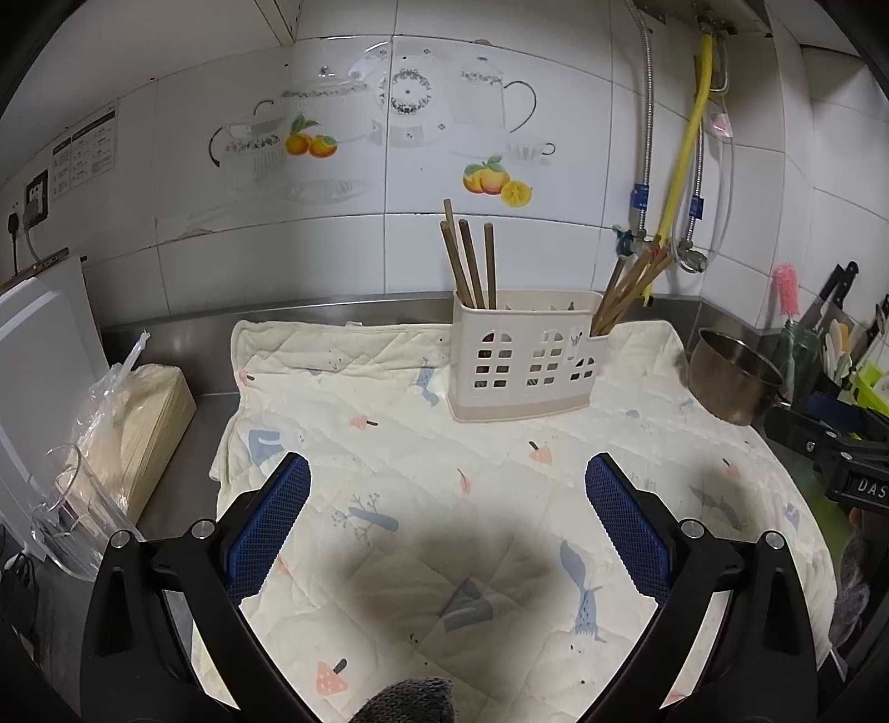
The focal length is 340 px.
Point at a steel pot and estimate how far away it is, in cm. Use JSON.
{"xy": [733, 380], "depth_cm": 37.1}
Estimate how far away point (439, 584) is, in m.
0.224
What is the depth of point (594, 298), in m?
0.416
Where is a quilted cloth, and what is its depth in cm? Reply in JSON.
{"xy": [452, 550], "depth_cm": 25.3}
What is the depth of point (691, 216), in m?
0.453
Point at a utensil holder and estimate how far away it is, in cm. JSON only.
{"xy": [523, 360], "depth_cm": 37.0}
